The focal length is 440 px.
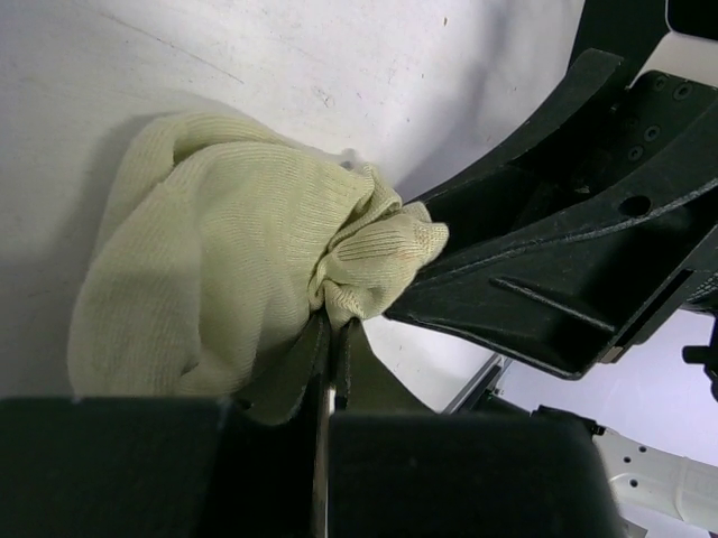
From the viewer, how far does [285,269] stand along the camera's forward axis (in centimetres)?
12.3

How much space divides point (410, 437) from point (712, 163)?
0.133 metres

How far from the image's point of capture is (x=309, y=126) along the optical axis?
0.123 m

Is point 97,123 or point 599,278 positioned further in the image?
point 599,278

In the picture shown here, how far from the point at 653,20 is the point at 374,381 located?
38.3cm

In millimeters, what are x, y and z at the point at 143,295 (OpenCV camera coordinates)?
(-38, 4, 77)

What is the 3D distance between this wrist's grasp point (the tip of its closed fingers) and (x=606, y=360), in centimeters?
9.9

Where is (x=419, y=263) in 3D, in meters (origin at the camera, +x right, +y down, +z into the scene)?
(0.019, -0.002, 0.132)

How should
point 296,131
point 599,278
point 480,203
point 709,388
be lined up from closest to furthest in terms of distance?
1. point 296,131
2. point 599,278
3. point 480,203
4. point 709,388

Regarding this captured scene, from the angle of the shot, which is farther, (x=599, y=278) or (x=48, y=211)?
(x=599, y=278)

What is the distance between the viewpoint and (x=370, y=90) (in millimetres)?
142

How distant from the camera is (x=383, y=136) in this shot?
158 mm

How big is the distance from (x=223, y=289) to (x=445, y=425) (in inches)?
3.16

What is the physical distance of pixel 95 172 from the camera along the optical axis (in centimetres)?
7.9

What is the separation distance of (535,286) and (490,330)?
2.2 cm

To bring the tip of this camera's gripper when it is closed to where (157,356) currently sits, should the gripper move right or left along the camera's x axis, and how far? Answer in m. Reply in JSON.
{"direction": "left", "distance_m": 0.031}

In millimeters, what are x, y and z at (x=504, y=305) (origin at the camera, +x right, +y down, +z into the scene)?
(49, 11, 147)

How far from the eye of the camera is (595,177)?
165 millimetres

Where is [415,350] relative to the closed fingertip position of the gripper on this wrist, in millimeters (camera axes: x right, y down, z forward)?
(43, 33, 133)

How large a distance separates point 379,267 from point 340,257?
13 millimetres

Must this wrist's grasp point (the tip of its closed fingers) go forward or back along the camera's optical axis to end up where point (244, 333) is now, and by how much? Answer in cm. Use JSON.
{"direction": "back", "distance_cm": 4.1}

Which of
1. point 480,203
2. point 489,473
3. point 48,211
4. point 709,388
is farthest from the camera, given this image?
point 709,388

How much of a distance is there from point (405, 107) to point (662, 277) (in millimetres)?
104

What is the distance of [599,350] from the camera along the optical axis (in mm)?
151

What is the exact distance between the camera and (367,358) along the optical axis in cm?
10.2

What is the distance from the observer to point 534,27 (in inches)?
10.31

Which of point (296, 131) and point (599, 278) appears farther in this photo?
point (599, 278)
